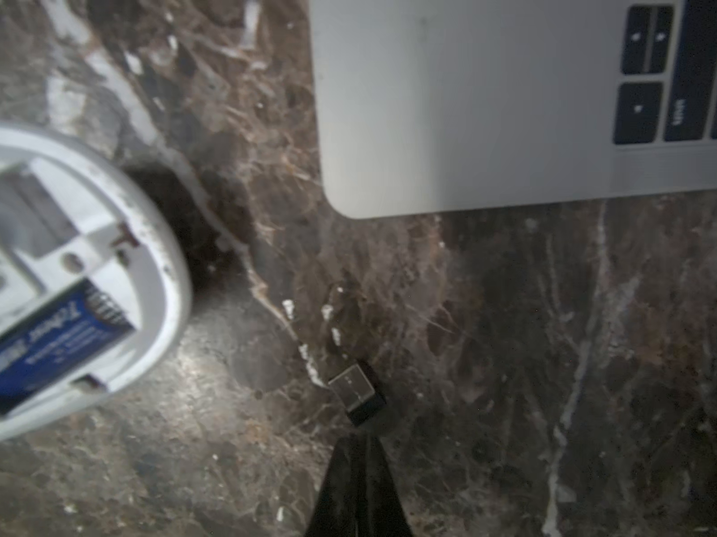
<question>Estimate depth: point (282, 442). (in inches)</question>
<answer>4.3 in</answer>
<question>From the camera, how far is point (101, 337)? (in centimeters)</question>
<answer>7.1 cm</answer>
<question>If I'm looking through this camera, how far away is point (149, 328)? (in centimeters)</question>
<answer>6.9 cm</answer>
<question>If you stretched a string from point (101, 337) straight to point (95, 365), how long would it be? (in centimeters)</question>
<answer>0.6 cm</answer>
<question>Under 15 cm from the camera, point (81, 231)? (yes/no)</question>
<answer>Yes</answer>
